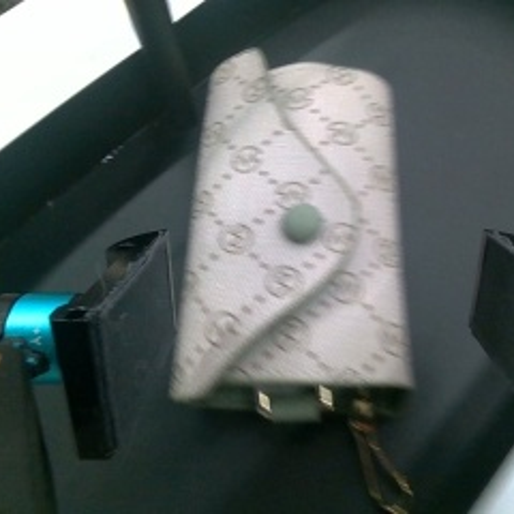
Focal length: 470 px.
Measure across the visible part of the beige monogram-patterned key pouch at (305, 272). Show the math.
Actual size ~ 10.7 cm
Edge pixels: (288, 419), (329, 68)
Size in pixels = sqrt((329 - 288)**2 + (419 - 68)**2) = 353 px
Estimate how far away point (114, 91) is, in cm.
14.7
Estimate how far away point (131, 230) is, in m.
0.154
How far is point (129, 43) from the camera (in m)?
0.211
